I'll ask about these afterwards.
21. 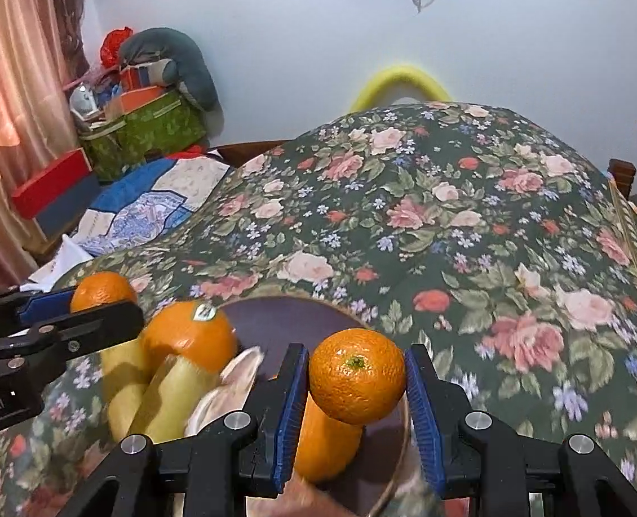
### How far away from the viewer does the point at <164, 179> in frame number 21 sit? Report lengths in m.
0.935

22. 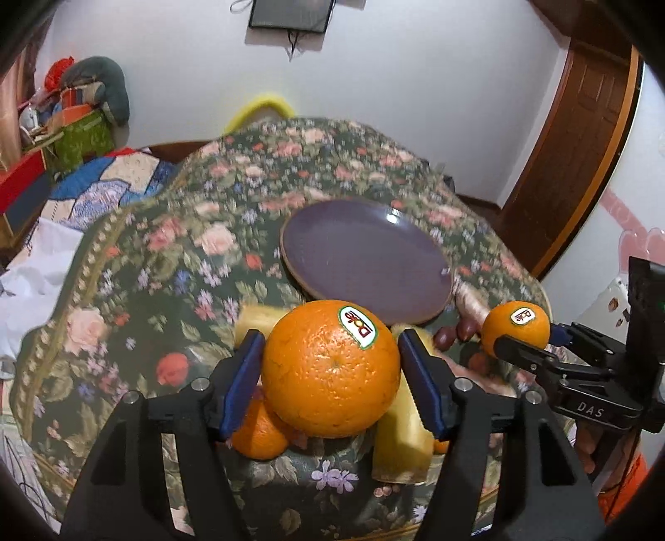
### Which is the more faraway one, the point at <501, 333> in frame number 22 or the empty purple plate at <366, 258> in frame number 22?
empty purple plate at <366, 258> in frame number 22

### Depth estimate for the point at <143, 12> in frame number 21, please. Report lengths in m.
1.310

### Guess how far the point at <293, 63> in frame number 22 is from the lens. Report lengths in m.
1.034

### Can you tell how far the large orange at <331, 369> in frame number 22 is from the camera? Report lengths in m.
0.089

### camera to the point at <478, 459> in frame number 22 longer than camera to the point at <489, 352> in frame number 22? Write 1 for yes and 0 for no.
0

